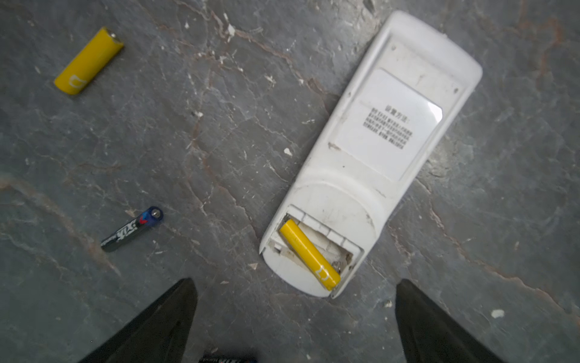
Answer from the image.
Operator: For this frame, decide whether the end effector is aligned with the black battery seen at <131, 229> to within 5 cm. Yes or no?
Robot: No
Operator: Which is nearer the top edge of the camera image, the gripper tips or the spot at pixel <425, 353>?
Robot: The gripper tips
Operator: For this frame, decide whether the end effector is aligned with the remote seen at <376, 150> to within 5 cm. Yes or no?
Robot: No
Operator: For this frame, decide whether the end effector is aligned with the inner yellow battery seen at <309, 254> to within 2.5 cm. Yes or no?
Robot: Yes
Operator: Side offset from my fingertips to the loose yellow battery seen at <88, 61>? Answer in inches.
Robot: 4.6 in left
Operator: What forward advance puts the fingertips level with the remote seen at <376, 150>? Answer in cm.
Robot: 4.0 cm
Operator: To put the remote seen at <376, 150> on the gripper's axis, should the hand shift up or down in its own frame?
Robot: Up
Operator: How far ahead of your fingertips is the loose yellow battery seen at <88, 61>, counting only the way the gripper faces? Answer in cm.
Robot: 7.0 cm
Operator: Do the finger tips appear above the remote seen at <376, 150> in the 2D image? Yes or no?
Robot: No
